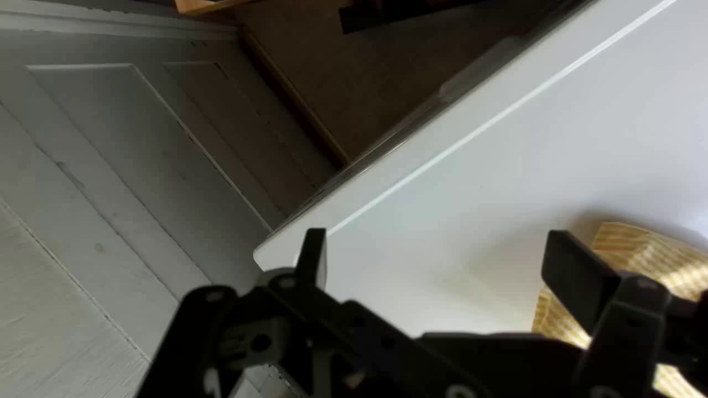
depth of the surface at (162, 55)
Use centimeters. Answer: 103.4
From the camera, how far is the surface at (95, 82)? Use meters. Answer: 0.803
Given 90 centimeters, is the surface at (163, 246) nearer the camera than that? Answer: Yes.
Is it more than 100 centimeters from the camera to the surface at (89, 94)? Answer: No.
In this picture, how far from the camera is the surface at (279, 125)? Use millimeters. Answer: 1327
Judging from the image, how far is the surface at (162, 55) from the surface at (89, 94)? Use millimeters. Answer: 311
